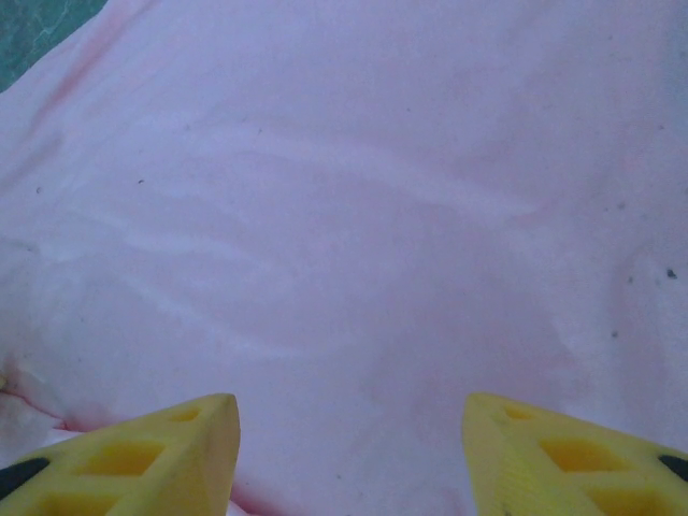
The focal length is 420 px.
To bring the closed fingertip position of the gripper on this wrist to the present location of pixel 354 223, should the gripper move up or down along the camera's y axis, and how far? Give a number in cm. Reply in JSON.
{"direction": "up", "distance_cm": 5.0}

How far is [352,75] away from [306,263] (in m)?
0.091

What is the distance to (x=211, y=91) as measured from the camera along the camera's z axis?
23.3 centimetres

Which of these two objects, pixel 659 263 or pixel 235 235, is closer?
pixel 659 263

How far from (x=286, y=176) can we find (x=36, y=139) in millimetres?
229

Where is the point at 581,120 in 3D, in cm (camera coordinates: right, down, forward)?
(8.6, -4.9, 15.4)

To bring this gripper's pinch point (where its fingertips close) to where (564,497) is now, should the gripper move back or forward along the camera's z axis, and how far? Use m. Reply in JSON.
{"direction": "back", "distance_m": 0.039}

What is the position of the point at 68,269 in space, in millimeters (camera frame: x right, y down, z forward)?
(-195, 10, 290)

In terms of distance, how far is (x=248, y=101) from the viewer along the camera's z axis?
22.1 cm

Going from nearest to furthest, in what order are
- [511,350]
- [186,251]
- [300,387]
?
1. [511,350]
2. [300,387]
3. [186,251]

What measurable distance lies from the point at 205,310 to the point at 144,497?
18.5 cm

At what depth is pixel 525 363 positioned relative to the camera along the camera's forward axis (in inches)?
6.32

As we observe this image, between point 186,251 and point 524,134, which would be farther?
point 186,251

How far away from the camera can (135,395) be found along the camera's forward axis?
258 mm

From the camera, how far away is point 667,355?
5.55 inches

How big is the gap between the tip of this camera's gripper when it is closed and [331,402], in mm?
110

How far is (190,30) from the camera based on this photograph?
0.790 feet

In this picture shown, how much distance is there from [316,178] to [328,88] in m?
0.043

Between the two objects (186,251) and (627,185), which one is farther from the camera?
(186,251)

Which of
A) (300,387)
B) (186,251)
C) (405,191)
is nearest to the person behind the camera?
(405,191)

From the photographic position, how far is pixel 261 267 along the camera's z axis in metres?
0.216

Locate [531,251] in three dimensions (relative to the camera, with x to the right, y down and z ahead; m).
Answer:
(0.070, -0.001, 0.160)

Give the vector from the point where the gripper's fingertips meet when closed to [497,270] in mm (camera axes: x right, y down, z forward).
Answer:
(58, -29, 72)

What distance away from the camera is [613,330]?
148 mm

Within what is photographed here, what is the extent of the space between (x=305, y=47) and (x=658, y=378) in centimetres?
20.3

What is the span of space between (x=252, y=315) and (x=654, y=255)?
6.91 inches

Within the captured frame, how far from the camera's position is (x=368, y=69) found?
0.629ft
